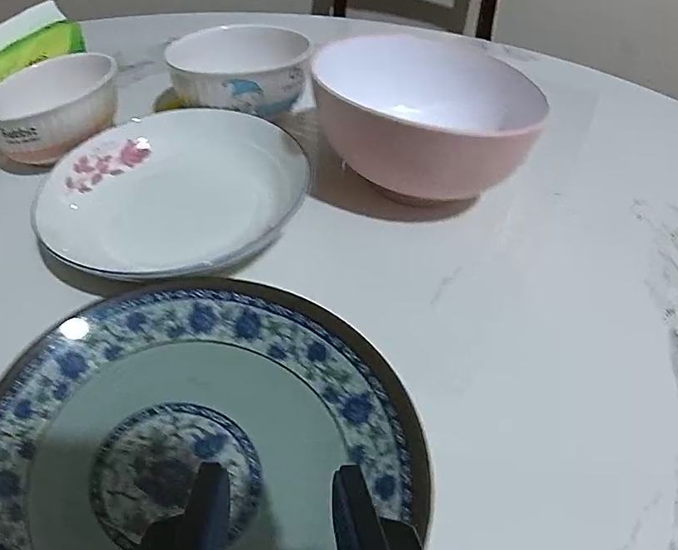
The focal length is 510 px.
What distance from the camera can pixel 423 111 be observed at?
370 mm

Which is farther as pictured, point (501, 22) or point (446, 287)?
point (501, 22)

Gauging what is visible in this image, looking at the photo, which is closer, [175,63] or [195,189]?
[195,189]

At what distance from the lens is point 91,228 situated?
0.297 m

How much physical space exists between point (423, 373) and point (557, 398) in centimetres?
7.2

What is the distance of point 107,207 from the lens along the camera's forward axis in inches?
12.28

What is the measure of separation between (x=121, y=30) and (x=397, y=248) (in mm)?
533

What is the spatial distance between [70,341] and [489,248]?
0.246 metres

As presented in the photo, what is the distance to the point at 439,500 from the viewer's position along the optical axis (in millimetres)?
198

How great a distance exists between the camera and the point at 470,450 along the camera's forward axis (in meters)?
0.215

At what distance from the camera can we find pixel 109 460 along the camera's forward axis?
0.627 feet

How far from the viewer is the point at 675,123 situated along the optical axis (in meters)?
0.526

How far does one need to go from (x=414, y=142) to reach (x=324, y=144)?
0.452 feet

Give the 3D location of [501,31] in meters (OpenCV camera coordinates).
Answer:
(0.407, -0.602, 1.108)

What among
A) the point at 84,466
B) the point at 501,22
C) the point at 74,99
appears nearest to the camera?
the point at 84,466

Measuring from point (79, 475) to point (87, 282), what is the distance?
0.123 m

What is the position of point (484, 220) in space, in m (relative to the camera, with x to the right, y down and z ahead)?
(0.097, -0.038, 0.330)

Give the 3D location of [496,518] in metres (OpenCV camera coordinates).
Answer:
(0.070, 0.101, 0.193)

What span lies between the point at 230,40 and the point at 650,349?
39.6 centimetres

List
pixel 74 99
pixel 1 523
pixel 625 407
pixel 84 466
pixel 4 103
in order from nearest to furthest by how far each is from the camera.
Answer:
pixel 1 523 → pixel 84 466 → pixel 625 407 → pixel 74 99 → pixel 4 103

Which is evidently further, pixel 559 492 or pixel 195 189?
pixel 195 189

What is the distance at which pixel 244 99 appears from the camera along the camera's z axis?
0.346m

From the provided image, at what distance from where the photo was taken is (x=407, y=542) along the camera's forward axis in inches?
3.22
